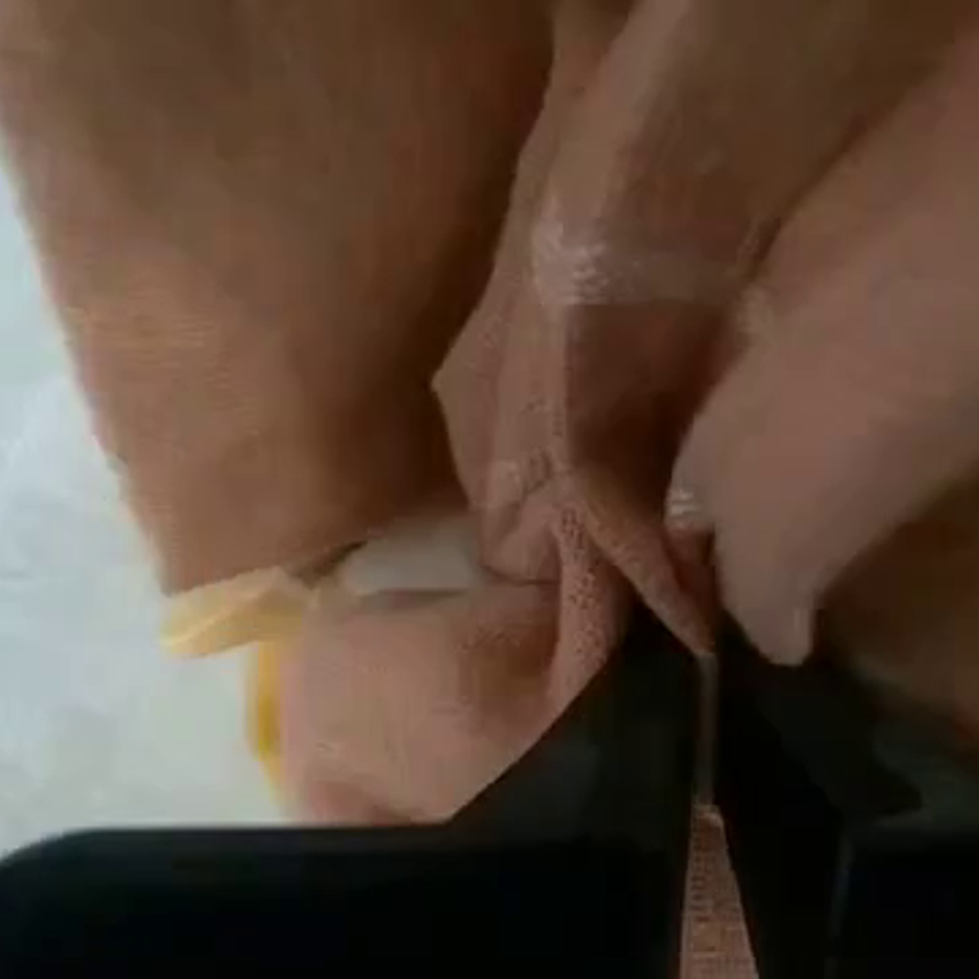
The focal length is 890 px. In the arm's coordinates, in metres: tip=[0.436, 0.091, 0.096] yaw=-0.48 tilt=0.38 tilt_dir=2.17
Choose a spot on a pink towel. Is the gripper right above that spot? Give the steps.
Pink towel: pixel (634, 518)
Where the gripper would land: (814, 497)
Gap right in the image ~ -0.005 m
Gap up in the image ~ 0.018 m, ignoring height (the point only appears below the landing spot because of the viewpoint)
Image right, in the arm's axes = (cos(yaw), sin(yaw)) = (cos(-0.48), sin(-0.48)) = (0.887, -0.462)
Image up, in the arm's axes = (-sin(yaw), cos(yaw)) = (0.462, 0.887)
Move = gap right * image right + gap up * image up = -0.005 * (0.887, -0.462) + 0.018 * (0.462, 0.887) = (0.004, 0.018) m
Target = tip + move = (0.436, 0.091) + (0.004, 0.018) = (0.440, 0.109) m
Distance to move = sqrt(0.004**2 + 0.018**2) = 0.018 m
Lined up (within 0.02 m)? 0.018 < 0.02, so yes
